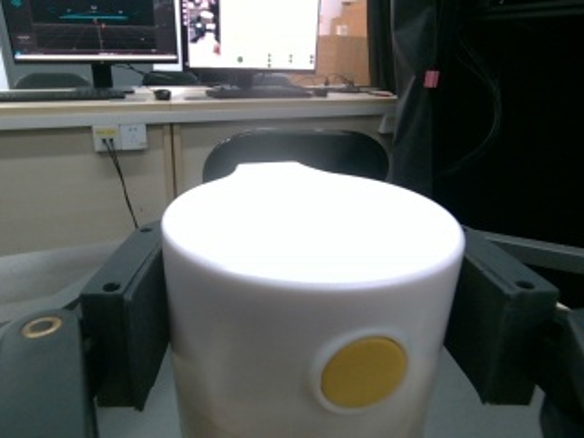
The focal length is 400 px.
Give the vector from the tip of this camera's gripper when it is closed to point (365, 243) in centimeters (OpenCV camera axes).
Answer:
(1.3, -0.3, -4.2)

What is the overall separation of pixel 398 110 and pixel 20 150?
1.294m

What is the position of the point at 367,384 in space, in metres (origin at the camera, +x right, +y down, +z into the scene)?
(0.013, 0.028, 0.068)

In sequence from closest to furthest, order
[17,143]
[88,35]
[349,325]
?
[349,325] → [17,143] → [88,35]

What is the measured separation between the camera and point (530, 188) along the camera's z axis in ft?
4.501

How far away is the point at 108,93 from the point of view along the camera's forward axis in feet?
4.668

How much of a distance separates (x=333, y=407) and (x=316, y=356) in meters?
0.011

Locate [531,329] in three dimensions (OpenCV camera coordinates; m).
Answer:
(0.044, 0.020, 0.076)

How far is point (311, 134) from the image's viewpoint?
902 mm

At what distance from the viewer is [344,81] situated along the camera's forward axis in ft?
6.363

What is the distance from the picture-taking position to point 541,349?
7.6 centimetres

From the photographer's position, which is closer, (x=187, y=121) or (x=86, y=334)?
(x=86, y=334)

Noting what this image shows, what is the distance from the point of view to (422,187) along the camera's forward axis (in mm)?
1536

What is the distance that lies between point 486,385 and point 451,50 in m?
1.510

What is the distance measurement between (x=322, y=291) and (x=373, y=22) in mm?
1954

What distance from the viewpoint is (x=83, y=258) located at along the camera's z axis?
1420 mm

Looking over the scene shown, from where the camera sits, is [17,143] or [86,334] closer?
[86,334]

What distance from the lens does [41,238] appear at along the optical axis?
51.41 inches

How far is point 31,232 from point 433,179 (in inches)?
57.53

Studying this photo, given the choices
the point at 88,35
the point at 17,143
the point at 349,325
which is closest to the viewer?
the point at 349,325

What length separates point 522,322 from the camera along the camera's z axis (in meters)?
0.076

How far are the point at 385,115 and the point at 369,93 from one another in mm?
173

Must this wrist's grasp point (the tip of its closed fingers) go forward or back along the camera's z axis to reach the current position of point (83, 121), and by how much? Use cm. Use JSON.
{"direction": "forward", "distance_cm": 111.4}

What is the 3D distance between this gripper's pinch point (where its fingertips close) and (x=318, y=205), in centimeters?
2.9

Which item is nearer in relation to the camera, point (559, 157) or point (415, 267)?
point (415, 267)

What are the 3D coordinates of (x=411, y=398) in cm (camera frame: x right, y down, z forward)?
(2.2, 3.4, 7.5)

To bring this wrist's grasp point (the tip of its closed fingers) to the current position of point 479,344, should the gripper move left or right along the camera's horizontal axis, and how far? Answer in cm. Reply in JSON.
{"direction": "right", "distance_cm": 3.7}
